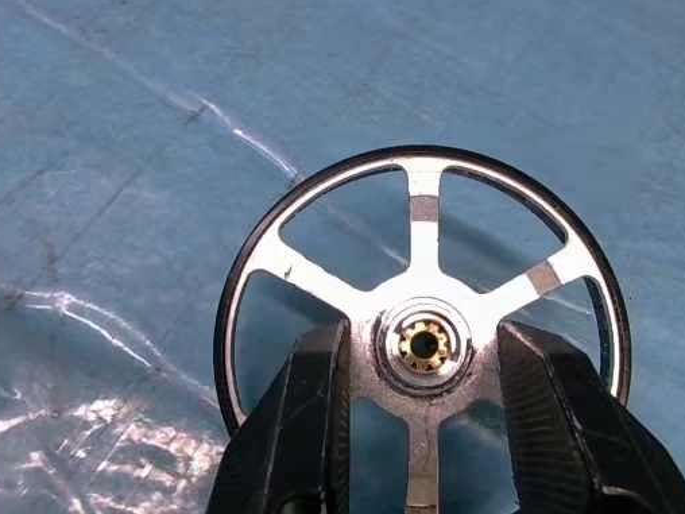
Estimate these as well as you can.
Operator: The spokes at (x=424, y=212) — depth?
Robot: Close to 10.0 centimetres.
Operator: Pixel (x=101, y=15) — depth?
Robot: Close to 18.2 centimetres.
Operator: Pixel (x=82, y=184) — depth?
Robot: Close to 15.0 centimetres.
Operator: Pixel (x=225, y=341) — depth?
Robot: Close to 9.8 centimetres.
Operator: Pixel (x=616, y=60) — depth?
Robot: Close to 19.8 centimetres.
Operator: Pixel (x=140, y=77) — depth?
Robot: Close to 17.1 centimetres.
